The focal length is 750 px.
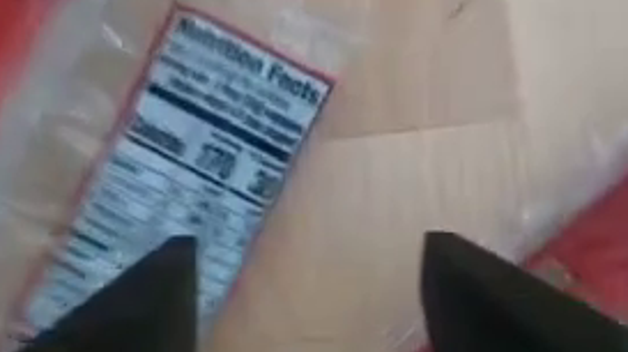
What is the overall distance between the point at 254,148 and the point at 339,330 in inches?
1.82

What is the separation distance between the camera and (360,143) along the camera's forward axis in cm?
17.7

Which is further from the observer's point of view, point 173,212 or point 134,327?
point 173,212

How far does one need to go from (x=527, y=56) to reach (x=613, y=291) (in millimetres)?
56

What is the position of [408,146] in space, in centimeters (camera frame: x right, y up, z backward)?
(2.1, 0.7, -17.8)

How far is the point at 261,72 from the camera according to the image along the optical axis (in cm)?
16.8

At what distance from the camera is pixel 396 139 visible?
178 mm

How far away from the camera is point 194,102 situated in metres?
0.163

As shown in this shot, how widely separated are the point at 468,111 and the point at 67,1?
100 millimetres

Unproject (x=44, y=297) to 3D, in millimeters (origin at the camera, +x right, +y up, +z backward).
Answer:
(-59, -27, -159)

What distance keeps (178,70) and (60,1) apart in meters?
0.039

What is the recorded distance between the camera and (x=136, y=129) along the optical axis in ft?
0.536

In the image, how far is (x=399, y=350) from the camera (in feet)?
0.572

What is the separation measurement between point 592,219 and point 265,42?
8.3 centimetres

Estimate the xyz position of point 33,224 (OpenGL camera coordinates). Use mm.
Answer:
(-67, -11, -171)

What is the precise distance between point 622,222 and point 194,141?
94mm

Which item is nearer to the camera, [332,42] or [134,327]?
[134,327]

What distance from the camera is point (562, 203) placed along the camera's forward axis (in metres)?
0.179

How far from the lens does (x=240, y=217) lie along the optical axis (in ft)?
0.542

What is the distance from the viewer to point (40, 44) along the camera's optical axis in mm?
172
